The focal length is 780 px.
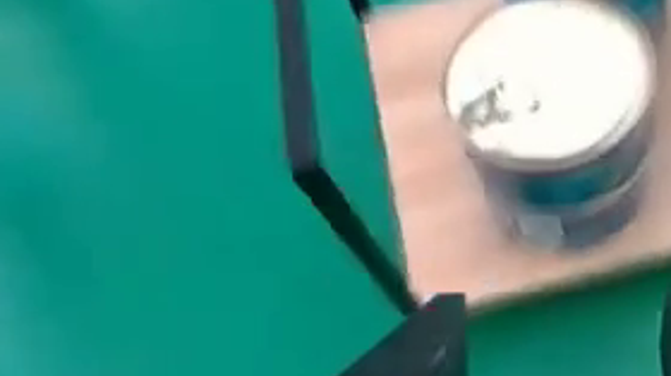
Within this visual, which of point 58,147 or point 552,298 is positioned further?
point 58,147

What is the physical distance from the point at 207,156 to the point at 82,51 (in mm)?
167

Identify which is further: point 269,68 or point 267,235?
point 269,68

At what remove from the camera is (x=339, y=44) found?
533 mm

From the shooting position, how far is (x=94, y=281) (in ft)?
1.641

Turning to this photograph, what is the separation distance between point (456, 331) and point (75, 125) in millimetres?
531

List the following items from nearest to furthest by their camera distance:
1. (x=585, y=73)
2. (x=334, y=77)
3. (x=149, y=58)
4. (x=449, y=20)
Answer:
(x=585, y=73), (x=449, y=20), (x=334, y=77), (x=149, y=58)

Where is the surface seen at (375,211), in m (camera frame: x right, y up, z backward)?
(0.024, -0.014, -0.452)

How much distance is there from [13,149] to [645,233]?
1.452 feet

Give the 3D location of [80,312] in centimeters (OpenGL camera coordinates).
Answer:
(-14.6, -7.3, -48.9)

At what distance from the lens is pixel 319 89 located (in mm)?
517

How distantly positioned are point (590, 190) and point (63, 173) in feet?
1.253

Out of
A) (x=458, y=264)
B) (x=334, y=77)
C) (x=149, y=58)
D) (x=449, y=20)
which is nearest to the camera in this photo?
(x=458, y=264)

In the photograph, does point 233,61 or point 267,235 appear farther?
point 233,61

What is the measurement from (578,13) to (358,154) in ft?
0.626

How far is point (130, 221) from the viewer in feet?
1.692

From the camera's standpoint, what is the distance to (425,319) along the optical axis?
3.72 inches

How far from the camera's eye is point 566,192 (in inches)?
11.92

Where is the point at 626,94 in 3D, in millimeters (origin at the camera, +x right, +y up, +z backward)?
(112, 37, -288)

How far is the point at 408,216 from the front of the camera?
393 millimetres

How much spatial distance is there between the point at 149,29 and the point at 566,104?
0.397 meters

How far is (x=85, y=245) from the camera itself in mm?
519

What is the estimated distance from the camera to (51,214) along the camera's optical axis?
545 millimetres
